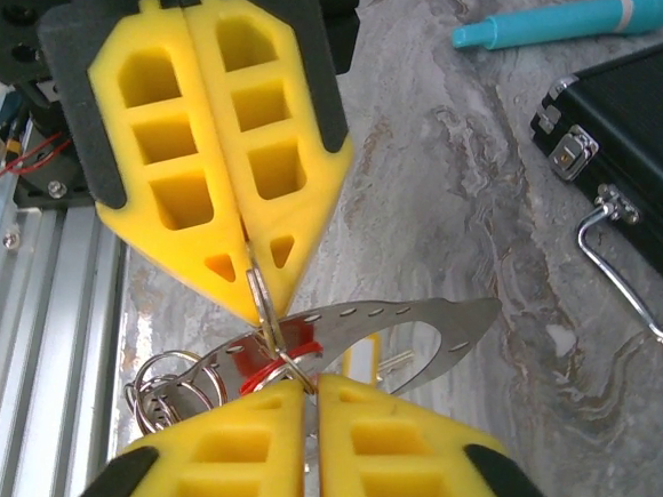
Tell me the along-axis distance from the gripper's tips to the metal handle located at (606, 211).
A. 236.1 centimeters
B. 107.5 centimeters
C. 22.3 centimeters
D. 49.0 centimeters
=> C. 22.3 centimeters
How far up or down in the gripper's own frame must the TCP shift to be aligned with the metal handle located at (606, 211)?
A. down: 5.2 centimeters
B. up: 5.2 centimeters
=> A. down: 5.2 centimeters
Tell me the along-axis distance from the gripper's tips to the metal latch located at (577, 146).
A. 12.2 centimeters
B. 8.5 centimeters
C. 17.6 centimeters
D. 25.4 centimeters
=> D. 25.4 centimeters
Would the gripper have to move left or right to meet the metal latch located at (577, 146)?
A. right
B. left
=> A. right
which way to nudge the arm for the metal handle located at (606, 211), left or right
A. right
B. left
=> A. right
